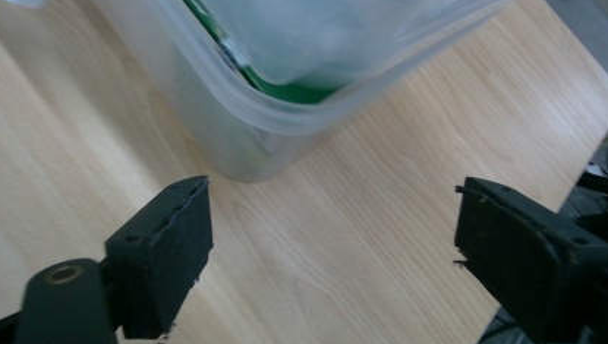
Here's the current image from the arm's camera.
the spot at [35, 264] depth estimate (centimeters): 15
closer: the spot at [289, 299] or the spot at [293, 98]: spot at [293, 98]
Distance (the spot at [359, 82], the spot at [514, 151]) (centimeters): 22
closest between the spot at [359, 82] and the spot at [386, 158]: spot at [359, 82]
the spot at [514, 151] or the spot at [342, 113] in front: spot at [342, 113]
